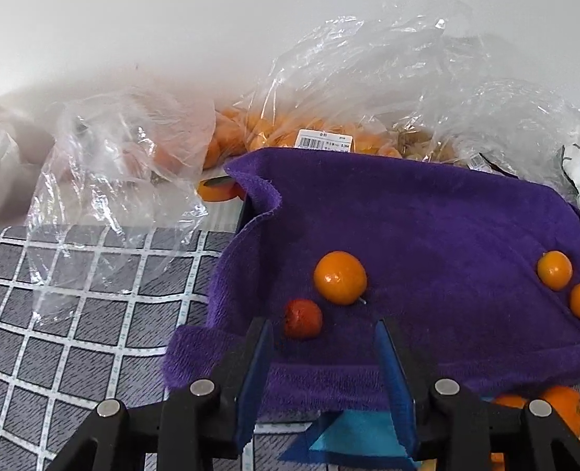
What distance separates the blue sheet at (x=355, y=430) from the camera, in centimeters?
It's 14.2 centimeters away.
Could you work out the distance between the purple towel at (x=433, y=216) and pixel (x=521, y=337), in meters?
approx 0.135 meters
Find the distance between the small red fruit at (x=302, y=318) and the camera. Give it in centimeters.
Approximately 16.9 centimeters.
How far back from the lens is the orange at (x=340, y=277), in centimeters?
Depth: 18.5 centimeters.
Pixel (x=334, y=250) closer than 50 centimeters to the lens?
yes
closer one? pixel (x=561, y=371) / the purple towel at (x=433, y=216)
Pixel (x=561, y=371) is nearer.
